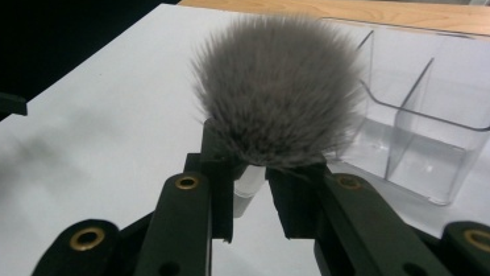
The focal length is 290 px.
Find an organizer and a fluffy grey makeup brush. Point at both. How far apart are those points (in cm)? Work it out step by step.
Organizer: pixel (428, 107), depth ≈ 22.9 cm
Fluffy grey makeup brush: pixel (275, 69), depth ≈ 7.3 cm
Gap across the image ≈ 15.3 cm
Depth gap = 22.9 - 7.3 = 15.6 cm
Straight-line distance = √(gap across the image² + depth gap²) = √(15.3² + 15.6²) = 21.9 cm
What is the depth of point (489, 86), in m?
0.187
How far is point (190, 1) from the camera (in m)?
0.656
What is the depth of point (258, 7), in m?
0.543
